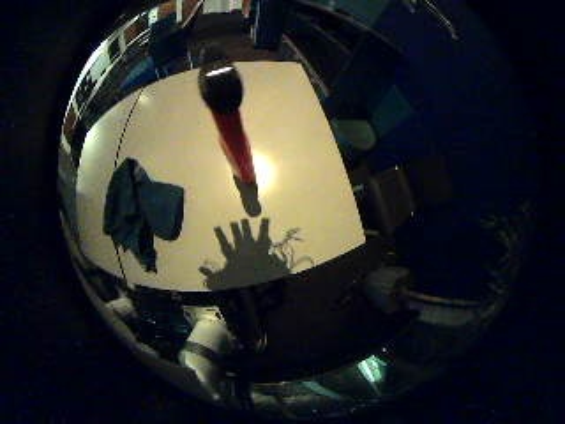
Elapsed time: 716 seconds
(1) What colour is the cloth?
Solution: The cloth is dark teal.
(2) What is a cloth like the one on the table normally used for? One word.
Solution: Wiping
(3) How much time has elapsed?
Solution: The elapsed time is 716 seconds.
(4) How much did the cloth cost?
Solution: Can't tell from the photo.
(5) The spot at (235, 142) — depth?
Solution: The picture puts the spot at (235, 142) at a depth of 15.4 cm.
